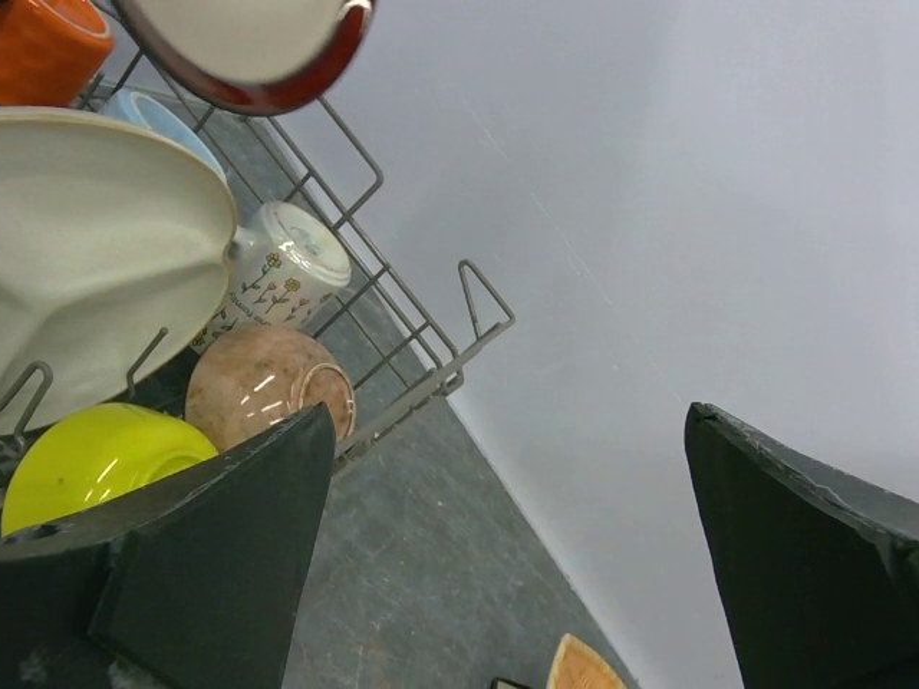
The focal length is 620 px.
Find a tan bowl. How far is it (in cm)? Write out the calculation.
Location: (266, 372)
Edge pixels: (187, 393), (347, 376)
Size in pixels = sqrt((347 - 187)^2 + (393 - 376)^2) = 161 px
Actual size ≈ 10.6 cm
Depth = focal length * actual size / size in pixels = 620 * 10.6 / 161 = 40.8 cm
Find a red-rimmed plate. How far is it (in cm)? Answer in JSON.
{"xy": [257, 53], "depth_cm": 34.5}
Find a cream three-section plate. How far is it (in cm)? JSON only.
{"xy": [72, 216], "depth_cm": 30.1}
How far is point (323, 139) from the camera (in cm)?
83.6
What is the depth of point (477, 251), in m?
0.78
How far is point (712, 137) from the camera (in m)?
0.66
